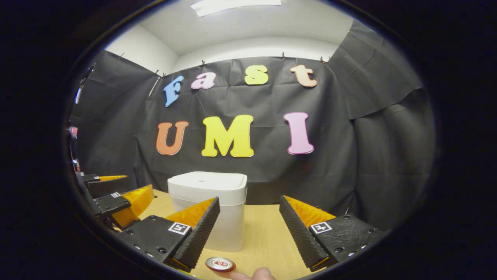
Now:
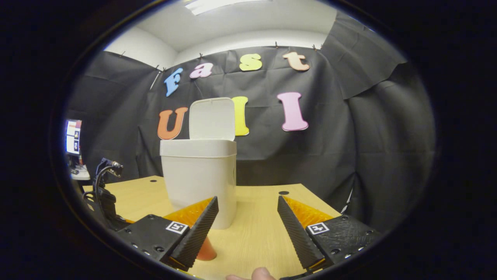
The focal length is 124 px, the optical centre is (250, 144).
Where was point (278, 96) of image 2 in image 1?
[284, 116]
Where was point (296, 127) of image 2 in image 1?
[302, 150]
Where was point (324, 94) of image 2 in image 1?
[331, 114]
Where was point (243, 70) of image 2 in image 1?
[248, 83]
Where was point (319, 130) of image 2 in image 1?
[323, 152]
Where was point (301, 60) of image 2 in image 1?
[309, 74]
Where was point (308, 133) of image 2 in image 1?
[313, 155]
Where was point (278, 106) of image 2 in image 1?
[284, 127]
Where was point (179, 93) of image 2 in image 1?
[180, 104]
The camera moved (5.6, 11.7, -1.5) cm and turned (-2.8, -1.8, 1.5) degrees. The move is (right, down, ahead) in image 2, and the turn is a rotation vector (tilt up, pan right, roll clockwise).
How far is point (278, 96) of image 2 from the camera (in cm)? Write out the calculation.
Match in image 1: (284, 116)
Lens distortion: too large to triangulate
Depth: about 77.5 cm
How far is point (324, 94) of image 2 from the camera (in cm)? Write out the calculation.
Match in image 1: (331, 114)
Lens distortion: too large to triangulate
Depth: about 69.8 cm
